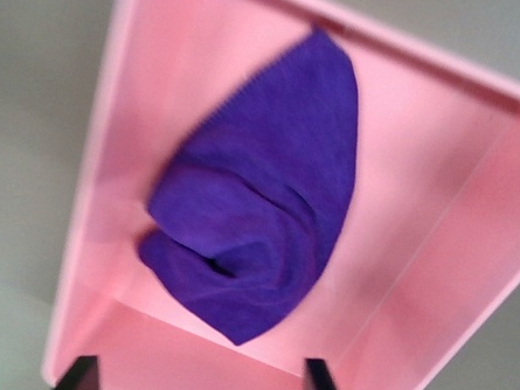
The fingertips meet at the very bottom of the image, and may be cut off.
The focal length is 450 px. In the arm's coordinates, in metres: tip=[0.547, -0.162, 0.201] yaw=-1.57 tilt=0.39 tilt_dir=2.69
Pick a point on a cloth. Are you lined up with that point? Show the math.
Cloth: pixel (249, 203)
Where the gripper would land: (262, 180)
Gap right in the picture ~ -0.008 m
Gap up in the picture ~ -0.013 m
Picture right, in the arm's axes = (cos(yaw), sin(yaw)) = (cos(-1.57), sin(-1.57)) = (0.001, -1.000)
Picture up, in the arm's axes = (-sin(yaw), cos(yaw)) = (1.000, 0.001)
Move = gap right * picture right + gap up * picture up = -0.008 * (0.001, -1.000) + (-0.013) * (1.000, 0.001) = (-0.013, 0.008) m
Goal = tip + move = (0.547, -0.162) + (-0.013, 0.008) = (0.534, -0.154) m
Length of the move = sqrt((-0.013)**2 + 0.008**2) = 0.015 m
Lined up (within 0.02 m)? 0.015 < 0.02, so yes
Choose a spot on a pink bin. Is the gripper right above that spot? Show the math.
Pink bin: pixel (480, 168)
Where the gripper would land: (262, 180)
Gap right in the picture ~ 0.150 m
Gap up in the picture ~ 0.012 m
Picture right, in the arm's axes = (cos(yaw), sin(yaw)) = (cos(-1.57), sin(-1.57)) = (0.001, -1.000)
Picture up, in the arm's axes = (-sin(yaw), cos(yaw)) = (1.000, 0.001)
Move = gap right * picture right + gap up * picture up = 0.150 * (0.001, -1.000) + 0.012 * (1.000, 0.001) = (0.012, -0.150) m
Goal = tip + move = (0.547, -0.162) + (0.012, -0.150) = (0.559, -0.312) m
Length of the move = sqrt(0.012**2 + (-0.150)**2) = 0.150 m
Lined up (within 0.02 m)? 0.150 >= 0.02, so no
